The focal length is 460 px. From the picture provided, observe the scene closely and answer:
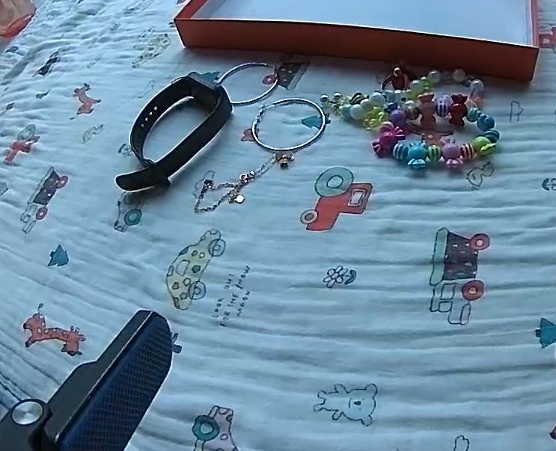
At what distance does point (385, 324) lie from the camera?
21.1 centimetres

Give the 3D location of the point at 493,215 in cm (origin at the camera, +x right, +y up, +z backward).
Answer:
(11.6, 0.4, -23.0)

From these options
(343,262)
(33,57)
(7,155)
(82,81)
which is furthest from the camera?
(33,57)

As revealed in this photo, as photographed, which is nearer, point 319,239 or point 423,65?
point 319,239

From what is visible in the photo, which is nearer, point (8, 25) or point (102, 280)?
point (102, 280)

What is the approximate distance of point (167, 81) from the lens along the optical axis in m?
0.364

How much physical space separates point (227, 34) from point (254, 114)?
0.303ft

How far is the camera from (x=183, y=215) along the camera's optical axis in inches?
10.94

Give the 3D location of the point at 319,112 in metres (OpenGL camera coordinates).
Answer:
(0.027, 0.076, -0.303)

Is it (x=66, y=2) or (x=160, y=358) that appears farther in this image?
(x=66, y=2)

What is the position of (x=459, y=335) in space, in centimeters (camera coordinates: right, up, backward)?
(8.3, -5.3, -19.9)

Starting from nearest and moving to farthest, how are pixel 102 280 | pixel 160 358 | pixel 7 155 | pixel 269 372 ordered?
pixel 160 358 → pixel 269 372 → pixel 102 280 → pixel 7 155

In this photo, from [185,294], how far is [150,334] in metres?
0.143

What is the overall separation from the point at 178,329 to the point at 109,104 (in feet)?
0.727

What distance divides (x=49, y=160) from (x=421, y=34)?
0.992 ft

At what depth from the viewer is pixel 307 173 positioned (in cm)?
27.6

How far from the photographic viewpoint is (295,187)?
0.272 m

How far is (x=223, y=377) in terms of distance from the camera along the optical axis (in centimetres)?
21.1

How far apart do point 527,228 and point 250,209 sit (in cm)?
15.7

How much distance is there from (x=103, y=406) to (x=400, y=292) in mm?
166

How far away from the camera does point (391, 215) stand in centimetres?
24.5

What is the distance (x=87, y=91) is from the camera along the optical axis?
38.5 cm

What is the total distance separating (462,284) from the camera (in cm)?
21.2
